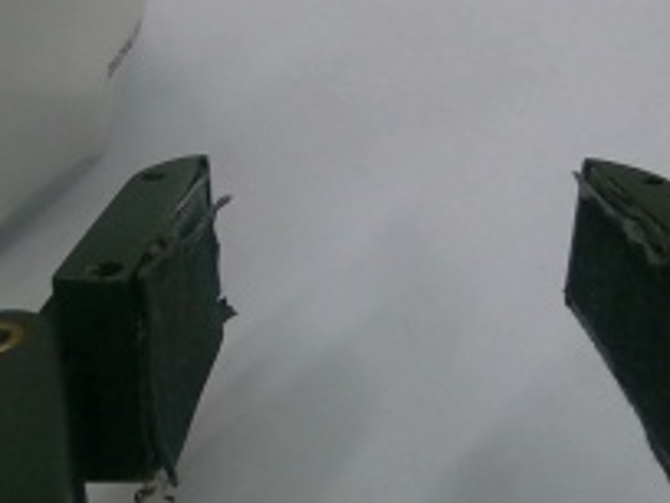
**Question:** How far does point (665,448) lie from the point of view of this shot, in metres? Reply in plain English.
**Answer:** The range from the camera to point (665,448) is 0.085m.

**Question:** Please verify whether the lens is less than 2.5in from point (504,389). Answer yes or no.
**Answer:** no

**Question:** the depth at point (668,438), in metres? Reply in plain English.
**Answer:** The depth of point (668,438) is 0.084m.

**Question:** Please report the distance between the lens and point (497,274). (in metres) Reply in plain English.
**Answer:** The camera sees point (497,274) at a depth of 0.149m.

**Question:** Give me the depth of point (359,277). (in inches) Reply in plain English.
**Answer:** Point (359,277) lies at roughly 5.6in from the camera.

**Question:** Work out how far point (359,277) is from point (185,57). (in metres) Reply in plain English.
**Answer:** The 3D distance between point (359,277) and point (185,57) comes to 0.071m.

